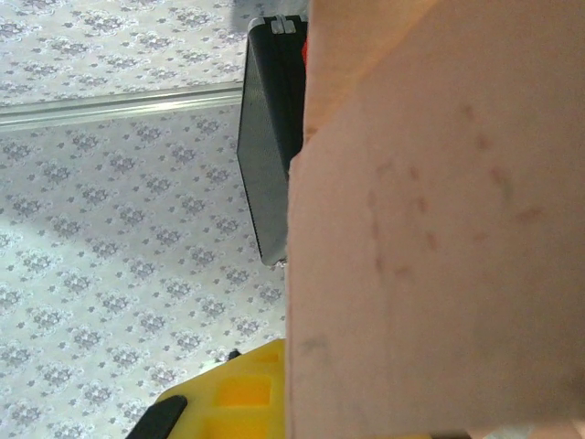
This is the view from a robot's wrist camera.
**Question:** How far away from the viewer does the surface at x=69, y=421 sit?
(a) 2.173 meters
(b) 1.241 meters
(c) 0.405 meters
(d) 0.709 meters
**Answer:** d

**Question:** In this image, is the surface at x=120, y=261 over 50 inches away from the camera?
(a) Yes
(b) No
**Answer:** b

